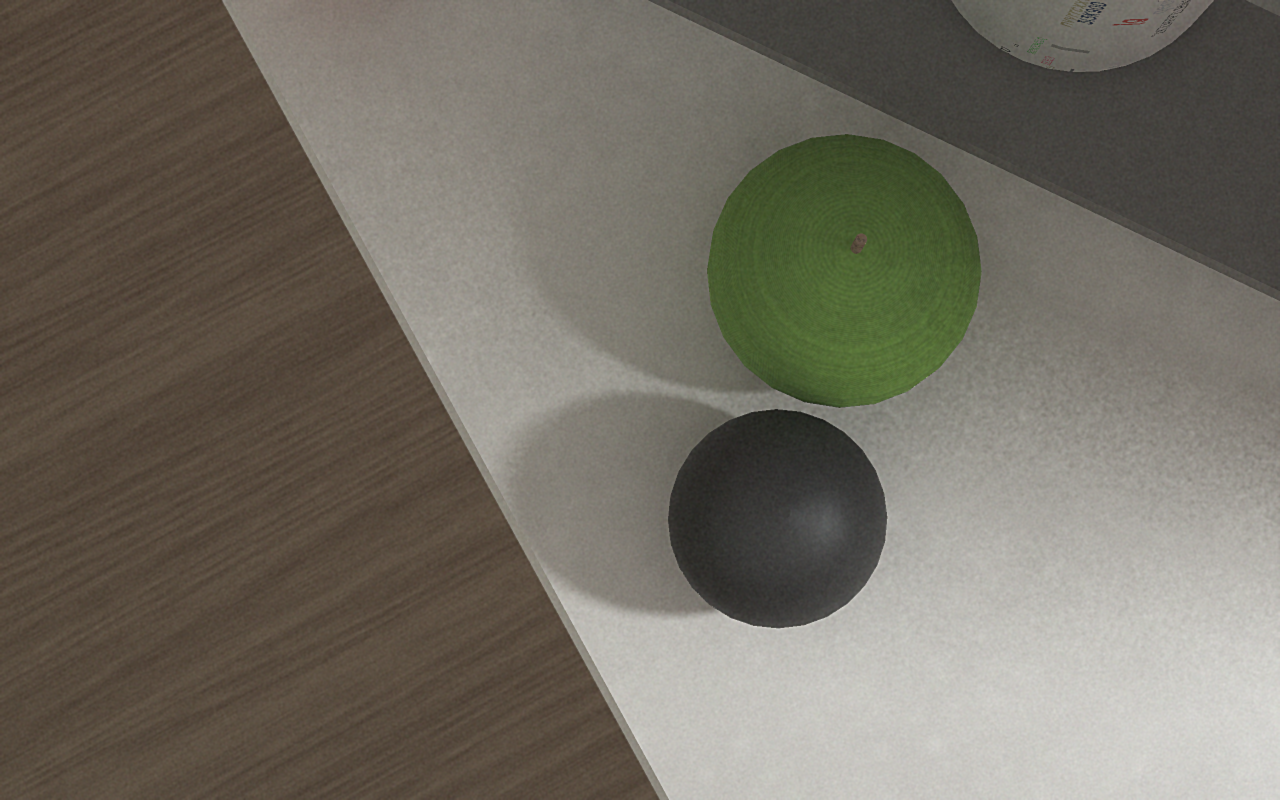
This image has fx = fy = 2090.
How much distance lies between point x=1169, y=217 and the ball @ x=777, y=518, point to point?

Approx. 13.0 cm.

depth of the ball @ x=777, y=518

Approx. 45.3 cm.

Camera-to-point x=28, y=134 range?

Approx. 128.8 cm.

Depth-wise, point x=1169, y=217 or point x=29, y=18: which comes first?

Point x=1169, y=217.

